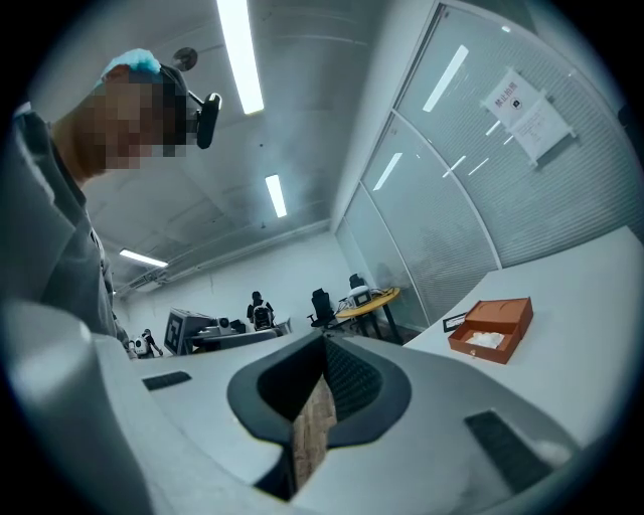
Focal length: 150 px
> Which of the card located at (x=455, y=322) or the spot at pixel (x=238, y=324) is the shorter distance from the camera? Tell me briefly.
The card located at (x=455, y=322) is the nearer one.
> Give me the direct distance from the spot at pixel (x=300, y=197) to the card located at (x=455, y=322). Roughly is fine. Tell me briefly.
3.9 meters or so.
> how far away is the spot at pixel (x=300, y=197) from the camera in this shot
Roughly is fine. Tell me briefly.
Roughly 3.7 meters.
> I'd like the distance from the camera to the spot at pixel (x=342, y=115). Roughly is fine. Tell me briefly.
Its depth is about 2.0 meters.
